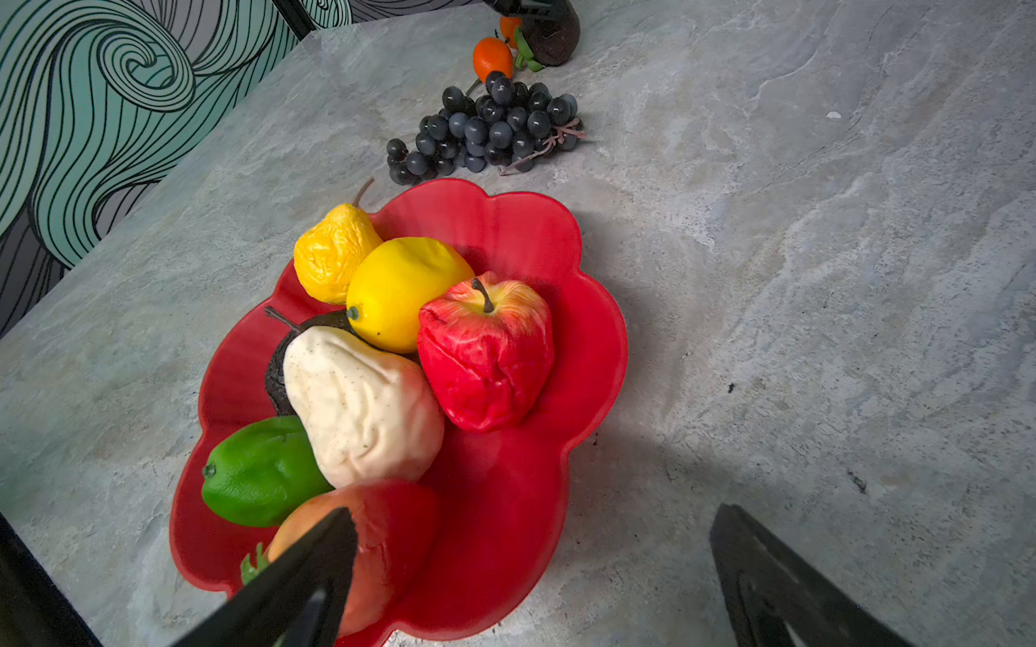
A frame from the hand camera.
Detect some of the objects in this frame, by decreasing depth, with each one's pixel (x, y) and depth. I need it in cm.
- small orange fruit: [490, 54]; 37.3 cm
- dark purple fruit: [417, 163]; 32.2 cm
- dark purple fruit: [426, 144]; 31.4 cm
- dark purple fruit: [438, 126]; 30.2 cm
- dark purple fruit: [457, 121]; 29.8 cm
- dark purple fruit: [454, 98]; 29.7 cm
- dark purple fruit: [476, 132]; 29.2 cm
- dark purple fruit: [500, 135]; 28.5 cm
- dark purple fruit: [517, 117]; 28.5 cm
- dark purple fruit: [502, 91]; 27.9 cm
- dark purple fruit: [539, 123]; 27.8 cm
- yellow lemon: [327, 256]; 22.1 cm
- yellow lemon: [387, 291]; 18.8 cm
- red scalloped plate: [503, 493]; 18.1 cm
- red apple: [485, 349]; 15.8 cm
- red tomato: [396, 522]; 14.7 cm

